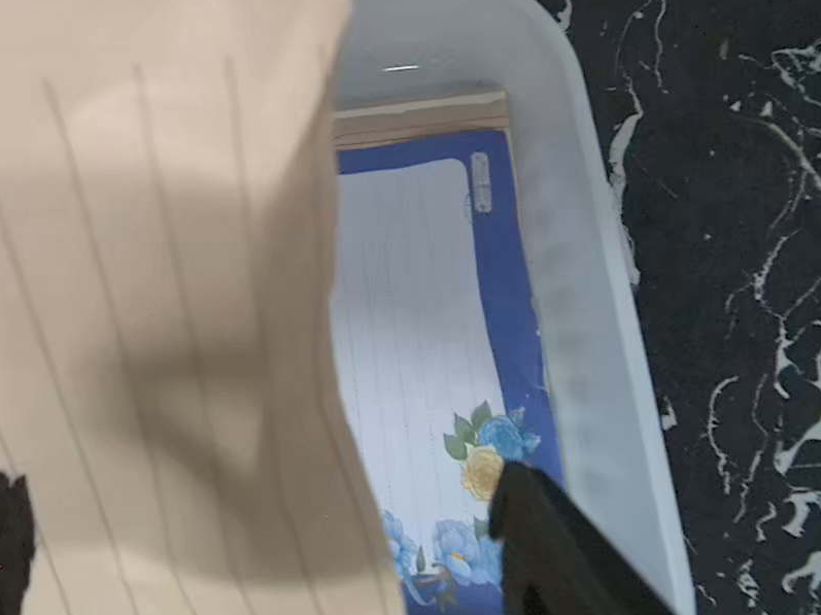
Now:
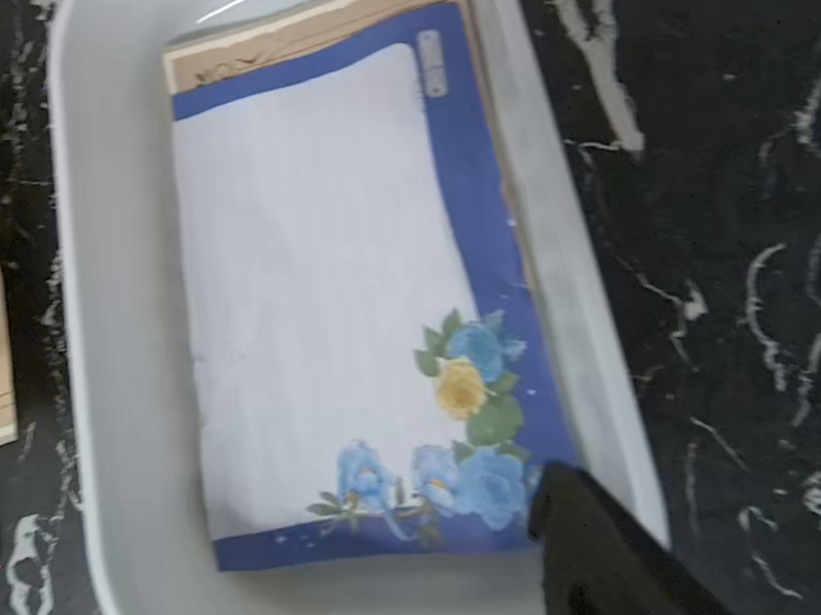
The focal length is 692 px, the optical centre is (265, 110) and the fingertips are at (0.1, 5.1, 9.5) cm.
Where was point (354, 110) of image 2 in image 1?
[406, 209]
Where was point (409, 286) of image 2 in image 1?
[444, 376]
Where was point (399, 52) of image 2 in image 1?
[453, 165]
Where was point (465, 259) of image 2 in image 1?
[497, 359]
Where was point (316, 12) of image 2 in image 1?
[375, 112]
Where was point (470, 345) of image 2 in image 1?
[496, 436]
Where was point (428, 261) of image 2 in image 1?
[463, 356]
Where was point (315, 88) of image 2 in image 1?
[371, 180]
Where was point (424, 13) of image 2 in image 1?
[476, 136]
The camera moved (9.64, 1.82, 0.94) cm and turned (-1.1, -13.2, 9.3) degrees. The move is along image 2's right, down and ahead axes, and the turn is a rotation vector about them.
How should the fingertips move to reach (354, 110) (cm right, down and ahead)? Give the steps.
Match in image 1: (406, 209)
Lens distortion: small
With the camera's turn undone = (406, 209) rotated by (1.1, 13.2, -9.3) degrees = (597, 163)
Shift in x = 597 - 354 = 243 px
Pixels from centre = 597 - 265 = 332 px
Depth = (focal length * move right - pixels from centre * move ahead) / shift = (692 * 9.64 - 332 * 0.94) / 243 = (6670.88 - 312.08) / 243 = 6358.8 / 243 = 26.2 cm
Right of the camera = (x - centre x) * depth / focal length = (354 - 265) * 26.2 / 692 = 3.4 cm
Down from the camera = (y - centre y) * depth / focal length = (110 - 110) * 26.2 / 692 = 0.0 cm
Offset = (right, down, depth) - fingertips = (3.4, 0.0, 26.2) - (0.1, 5.1, 9.5) = (3.3, -5.1, 16.7) cm
Would closing now pinch that exact spot? no
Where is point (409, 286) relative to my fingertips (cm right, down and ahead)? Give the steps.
Match in image 1: (444, 376)
Lens distortion: small
With the camera's turn undone = (444, 376) rotated by (1.1, 13.2, -9.3) degrees = (671, 338)
Shift in x = 671 - 409 = 262 px
Pixels from centre = 671 - 265 = 406 px
Depth = (focal length * move right - pixels from centre * move ahead) / shift = (692 * 9.64 - 406 * 0.94) / 262 = (6670.88 - 381.64) / 262 = 6289.24 / 262 = 24.0 cm
Right of the camera ≈ 5.0 cm
Down from the camera ≈ 5.7 cm
Offset = (right, down, depth) - fingertips = (5.0, 5.7, 24.0) - (0.1, 5.1, 9.5) = (4.9, 0.6, 14.5) cm
Would closing now pinch that exact spot? no
